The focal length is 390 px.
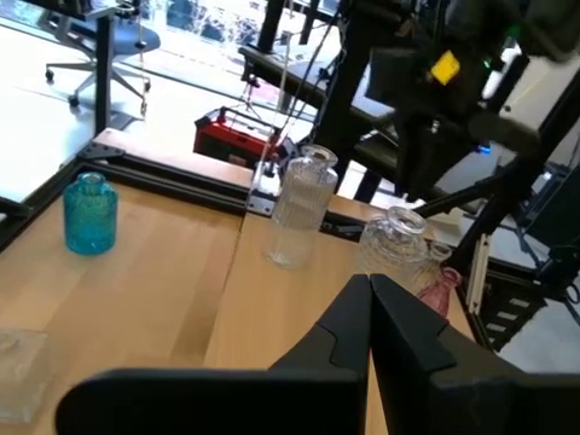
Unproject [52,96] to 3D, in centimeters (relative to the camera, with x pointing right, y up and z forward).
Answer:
(-148.0, 76.1, 260.7)

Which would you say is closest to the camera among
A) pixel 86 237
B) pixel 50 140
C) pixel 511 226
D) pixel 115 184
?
pixel 86 237

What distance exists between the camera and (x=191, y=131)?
2651mm

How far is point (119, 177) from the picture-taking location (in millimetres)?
710

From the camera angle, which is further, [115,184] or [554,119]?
[115,184]

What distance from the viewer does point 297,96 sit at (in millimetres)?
1024

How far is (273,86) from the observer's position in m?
1.080

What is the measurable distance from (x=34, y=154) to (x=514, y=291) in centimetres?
224.5

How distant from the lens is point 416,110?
1.118 ft

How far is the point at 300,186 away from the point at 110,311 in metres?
0.297

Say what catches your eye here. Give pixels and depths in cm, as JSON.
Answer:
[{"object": "teal vase", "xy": [92, 214], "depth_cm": 53.9}]

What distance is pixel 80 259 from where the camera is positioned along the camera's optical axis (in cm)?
55.6

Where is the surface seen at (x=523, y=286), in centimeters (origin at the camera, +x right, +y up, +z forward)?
(49.8, -14.8, 78.2)

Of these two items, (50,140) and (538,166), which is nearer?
(538,166)

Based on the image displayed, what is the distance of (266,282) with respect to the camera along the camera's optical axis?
412 millimetres

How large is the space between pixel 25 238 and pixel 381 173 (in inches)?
29.10

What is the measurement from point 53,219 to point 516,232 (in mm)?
3040

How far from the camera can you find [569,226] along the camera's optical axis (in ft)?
8.724
